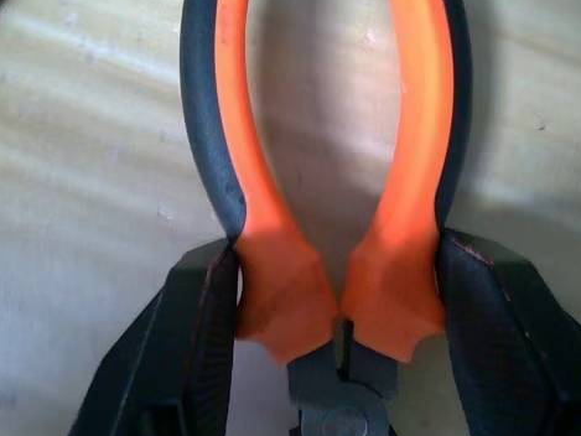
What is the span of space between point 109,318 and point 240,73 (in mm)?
65

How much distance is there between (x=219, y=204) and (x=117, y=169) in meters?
0.04

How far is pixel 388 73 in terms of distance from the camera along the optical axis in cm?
11.3

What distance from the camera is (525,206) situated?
110 millimetres

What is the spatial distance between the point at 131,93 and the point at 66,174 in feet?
0.08

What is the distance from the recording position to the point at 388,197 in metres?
0.09

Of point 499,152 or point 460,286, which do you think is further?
point 499,152

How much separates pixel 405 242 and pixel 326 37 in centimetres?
5.6

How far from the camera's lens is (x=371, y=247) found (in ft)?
0.30

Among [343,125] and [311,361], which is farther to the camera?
[343,125]

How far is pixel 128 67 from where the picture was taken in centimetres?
11.8

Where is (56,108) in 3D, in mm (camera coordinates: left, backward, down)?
(57, -119, -27)

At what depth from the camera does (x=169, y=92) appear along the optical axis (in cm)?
11.7

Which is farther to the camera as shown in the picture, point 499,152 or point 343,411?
point 499,152

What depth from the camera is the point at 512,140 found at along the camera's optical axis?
0.11 m

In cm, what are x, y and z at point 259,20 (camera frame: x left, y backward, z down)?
(0.7, -11.7, -4.8)

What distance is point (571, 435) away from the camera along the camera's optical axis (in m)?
0.06

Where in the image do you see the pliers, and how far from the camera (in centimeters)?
(405,201), 8.8 centimeters
